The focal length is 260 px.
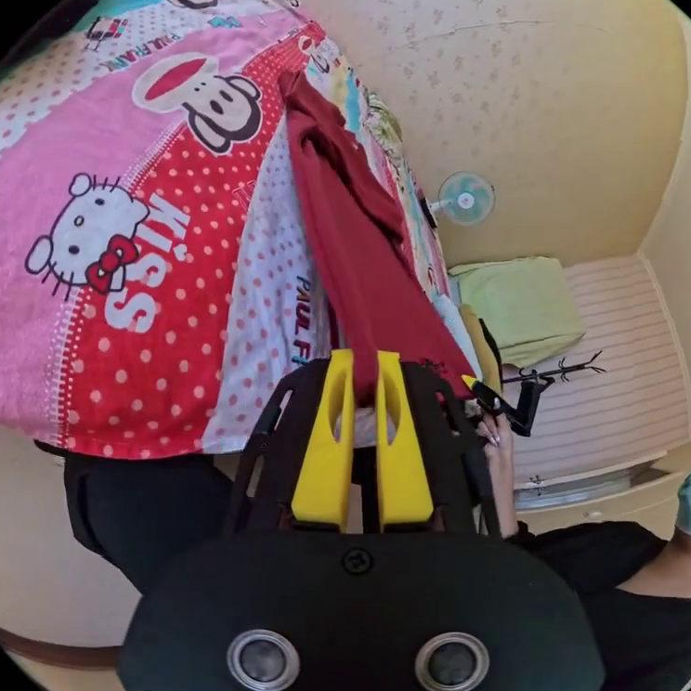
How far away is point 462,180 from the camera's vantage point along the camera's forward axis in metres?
1.35

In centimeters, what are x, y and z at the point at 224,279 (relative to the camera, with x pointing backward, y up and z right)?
(-20.2, 5.5, -10.1)

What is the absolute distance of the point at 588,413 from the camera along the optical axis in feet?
5.74

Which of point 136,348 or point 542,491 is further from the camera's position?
point 542,491

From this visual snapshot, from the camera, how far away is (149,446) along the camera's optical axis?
15.3 cm

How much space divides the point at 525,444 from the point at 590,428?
69.1 centimetres

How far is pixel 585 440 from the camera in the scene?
169.0 centimetres

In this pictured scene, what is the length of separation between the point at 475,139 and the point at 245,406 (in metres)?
1.90

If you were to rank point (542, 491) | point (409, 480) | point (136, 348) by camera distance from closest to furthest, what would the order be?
point (409, 480)
point (136, 348)
point (542, 491)

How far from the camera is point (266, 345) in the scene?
0.23 metres

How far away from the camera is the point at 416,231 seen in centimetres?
107.9

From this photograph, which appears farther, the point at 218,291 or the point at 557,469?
the point at 557,469

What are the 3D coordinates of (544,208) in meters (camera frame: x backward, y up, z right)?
(-1.595, 1.160, 1.606)

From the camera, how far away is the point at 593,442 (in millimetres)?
1637

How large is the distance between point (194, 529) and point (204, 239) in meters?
0.23

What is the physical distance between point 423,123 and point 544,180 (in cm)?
102.8

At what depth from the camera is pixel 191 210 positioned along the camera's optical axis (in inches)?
7.28

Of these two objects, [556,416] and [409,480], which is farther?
[556,416]

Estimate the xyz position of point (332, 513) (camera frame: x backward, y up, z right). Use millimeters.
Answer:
(-60, -43, -4)

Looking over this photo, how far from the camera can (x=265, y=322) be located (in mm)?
235

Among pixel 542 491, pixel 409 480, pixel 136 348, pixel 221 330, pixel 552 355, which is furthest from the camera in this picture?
pixel 552 355

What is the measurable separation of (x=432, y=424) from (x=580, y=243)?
10.050 ft
